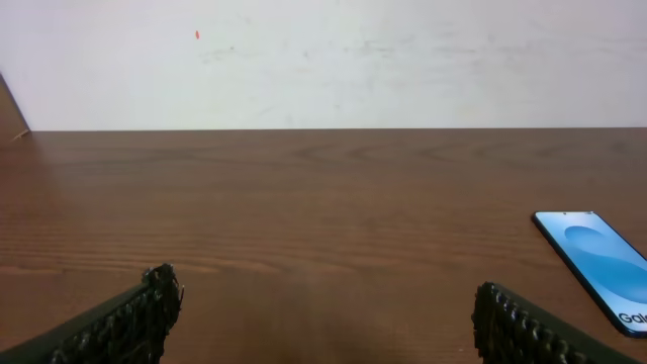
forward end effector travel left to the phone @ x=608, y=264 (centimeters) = 17.8
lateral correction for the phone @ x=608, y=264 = right
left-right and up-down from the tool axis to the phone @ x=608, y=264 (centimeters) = right by 27.4, down by 13.8
